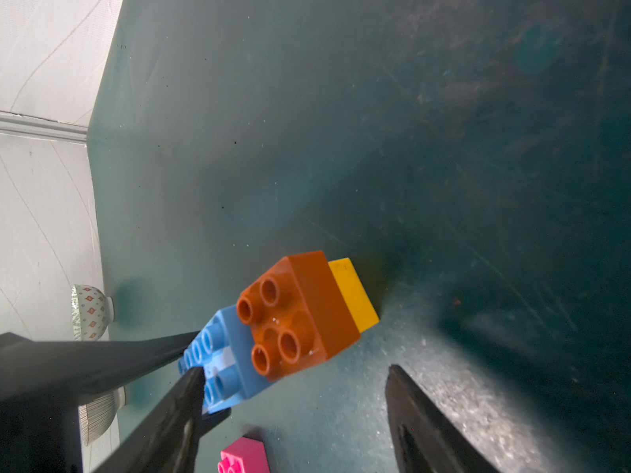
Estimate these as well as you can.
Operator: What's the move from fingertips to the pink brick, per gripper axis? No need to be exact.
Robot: left: 1 inch / down: 5 inches / forward: 1 inch
